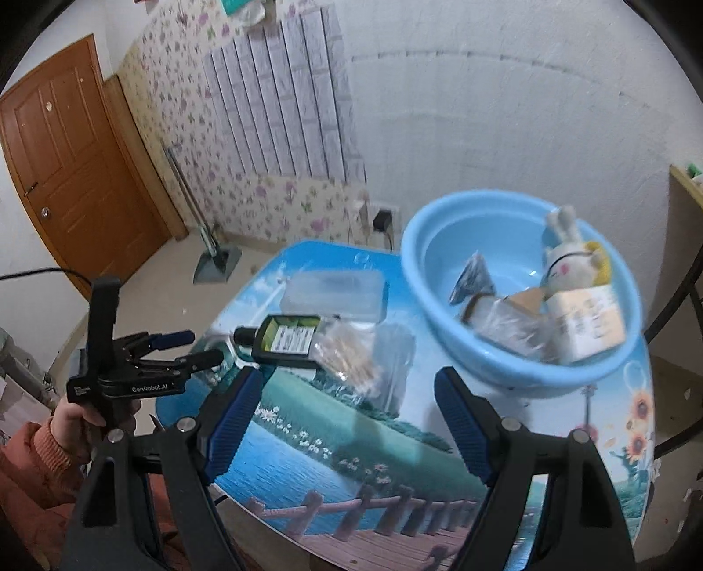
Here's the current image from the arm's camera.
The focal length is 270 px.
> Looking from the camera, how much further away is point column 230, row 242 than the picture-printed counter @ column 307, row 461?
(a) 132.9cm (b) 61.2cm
a
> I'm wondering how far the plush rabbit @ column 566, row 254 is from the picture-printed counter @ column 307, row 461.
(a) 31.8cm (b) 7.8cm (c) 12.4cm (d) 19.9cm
a
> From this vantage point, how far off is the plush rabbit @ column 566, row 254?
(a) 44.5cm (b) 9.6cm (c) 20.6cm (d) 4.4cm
c
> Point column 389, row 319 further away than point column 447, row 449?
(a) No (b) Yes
b
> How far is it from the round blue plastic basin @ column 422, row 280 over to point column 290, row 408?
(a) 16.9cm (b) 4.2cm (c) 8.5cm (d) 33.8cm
a
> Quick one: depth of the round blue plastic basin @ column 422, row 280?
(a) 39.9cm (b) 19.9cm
b
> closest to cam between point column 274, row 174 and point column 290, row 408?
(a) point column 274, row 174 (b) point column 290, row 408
b
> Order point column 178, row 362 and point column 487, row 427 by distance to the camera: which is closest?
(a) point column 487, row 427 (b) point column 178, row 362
a
